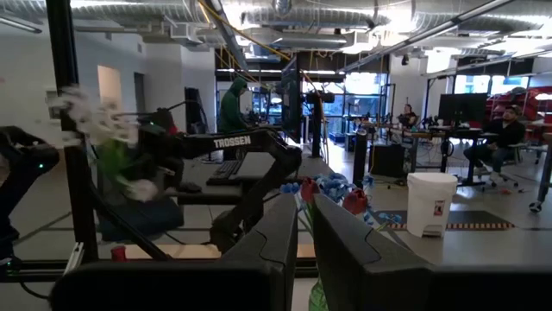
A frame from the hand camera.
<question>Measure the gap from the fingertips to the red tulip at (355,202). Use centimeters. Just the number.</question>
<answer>35.0</answer>
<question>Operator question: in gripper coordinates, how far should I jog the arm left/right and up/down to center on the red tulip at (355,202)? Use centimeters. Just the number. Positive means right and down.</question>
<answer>[11.0, 16.7]</answer>
